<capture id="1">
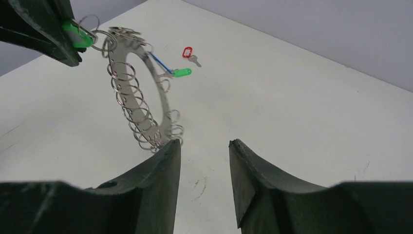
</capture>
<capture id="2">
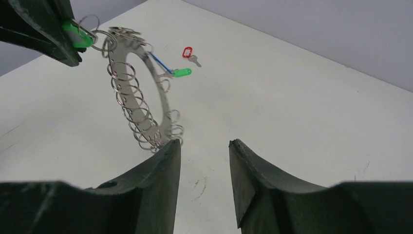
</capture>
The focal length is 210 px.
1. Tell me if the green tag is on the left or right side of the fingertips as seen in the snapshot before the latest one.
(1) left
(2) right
1
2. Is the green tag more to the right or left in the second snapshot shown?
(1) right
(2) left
2
